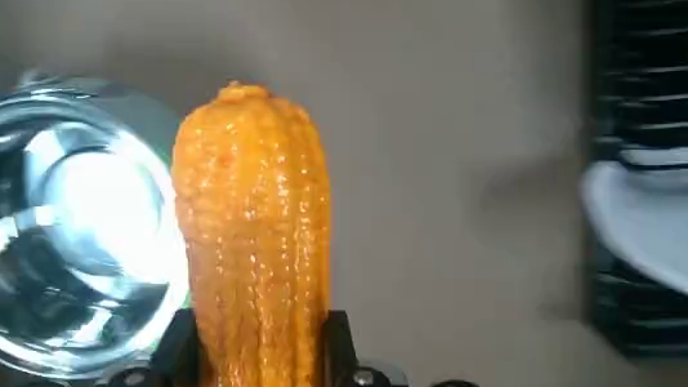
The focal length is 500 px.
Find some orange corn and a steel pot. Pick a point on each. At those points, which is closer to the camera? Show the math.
Orange corn: pixel (250, 164), depth ≈ 13.4 cm
Steel pot: pixel (44, 239), depth ≈ 50.1 cm
Depths: 13.4 < 50.1
Answer: orange corn
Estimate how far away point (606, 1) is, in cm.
43.6
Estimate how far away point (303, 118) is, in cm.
14.8
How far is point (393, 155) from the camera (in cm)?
50.6
